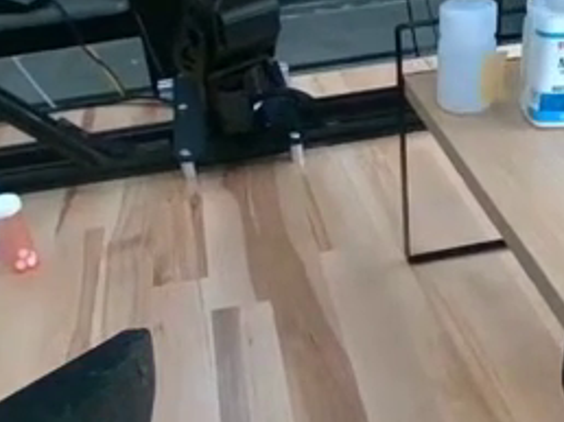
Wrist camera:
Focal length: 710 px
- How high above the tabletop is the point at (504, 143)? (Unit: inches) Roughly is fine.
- roughly 6 in
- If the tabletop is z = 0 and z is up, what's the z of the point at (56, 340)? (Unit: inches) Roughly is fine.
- roughly 0 in
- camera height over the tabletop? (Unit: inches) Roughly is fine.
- roughly 13 in
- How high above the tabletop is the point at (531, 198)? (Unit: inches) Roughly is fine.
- roughly 6 in
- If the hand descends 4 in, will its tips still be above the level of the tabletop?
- yes
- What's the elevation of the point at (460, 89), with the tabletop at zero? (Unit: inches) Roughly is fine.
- roughly 6 in
